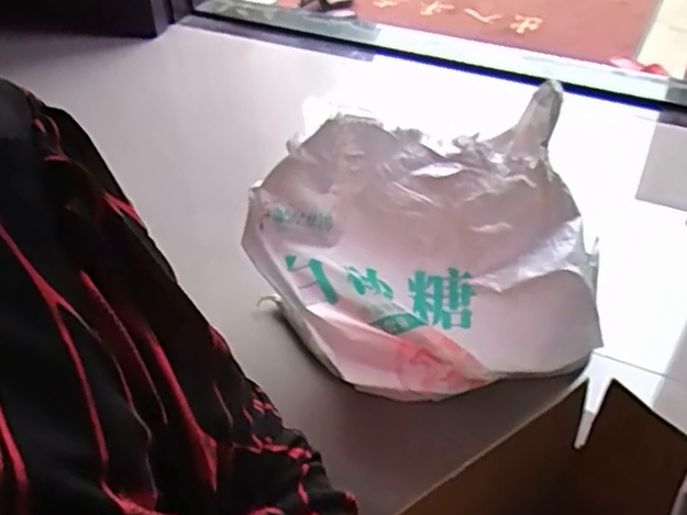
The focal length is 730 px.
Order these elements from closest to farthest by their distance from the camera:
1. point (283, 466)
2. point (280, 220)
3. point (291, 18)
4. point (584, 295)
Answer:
point (283, 466) < point (584, 295) < point (280, 220) < point (291, 18)

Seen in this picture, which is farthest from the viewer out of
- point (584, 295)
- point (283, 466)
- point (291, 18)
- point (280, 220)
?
point (291, 18)

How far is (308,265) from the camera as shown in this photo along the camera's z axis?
925 millimetres

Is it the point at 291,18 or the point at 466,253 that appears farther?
the point at 291,18

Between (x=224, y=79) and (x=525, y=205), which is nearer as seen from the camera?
(x=525, y=205)

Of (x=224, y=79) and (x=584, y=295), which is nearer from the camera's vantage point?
(x=584, y=295)

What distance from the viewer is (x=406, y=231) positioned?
0.866m

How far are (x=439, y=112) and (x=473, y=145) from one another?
1.091 meters

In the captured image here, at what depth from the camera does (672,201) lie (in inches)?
90.01

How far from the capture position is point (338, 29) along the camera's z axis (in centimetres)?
203.4

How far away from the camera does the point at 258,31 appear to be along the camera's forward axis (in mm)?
2104

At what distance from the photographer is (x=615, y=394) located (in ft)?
2.368

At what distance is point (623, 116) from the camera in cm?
179.9

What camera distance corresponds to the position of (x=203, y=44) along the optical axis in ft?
7.019

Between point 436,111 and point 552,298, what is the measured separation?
119.2 cm

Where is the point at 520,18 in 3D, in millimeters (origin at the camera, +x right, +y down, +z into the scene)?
(621, -841, 2555)

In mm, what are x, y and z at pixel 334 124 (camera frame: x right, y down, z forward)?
(-11, -164, 894)

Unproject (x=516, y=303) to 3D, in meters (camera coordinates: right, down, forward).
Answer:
(0.206, 0.055, 0.868)

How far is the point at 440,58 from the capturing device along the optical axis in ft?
6.236

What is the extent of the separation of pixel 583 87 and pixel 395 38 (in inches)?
20.33

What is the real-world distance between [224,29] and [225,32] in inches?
0.41

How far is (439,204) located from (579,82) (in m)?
1.124

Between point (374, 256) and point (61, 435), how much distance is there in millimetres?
702
